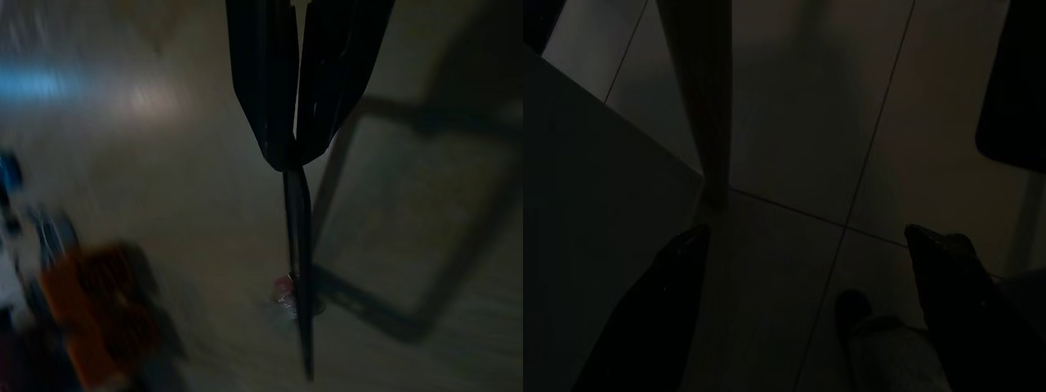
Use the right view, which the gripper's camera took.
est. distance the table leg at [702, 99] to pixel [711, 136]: 7.0 cm.
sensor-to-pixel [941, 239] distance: 9.2 cm.
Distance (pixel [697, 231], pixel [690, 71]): 17.6 cm.
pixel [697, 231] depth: 10.2 cm.
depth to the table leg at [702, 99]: 27.2 cm.
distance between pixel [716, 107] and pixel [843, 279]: 45.7 cm.
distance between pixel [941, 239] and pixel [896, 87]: 67.3 cm.
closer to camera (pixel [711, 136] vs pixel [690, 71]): Pixel [690, 71].
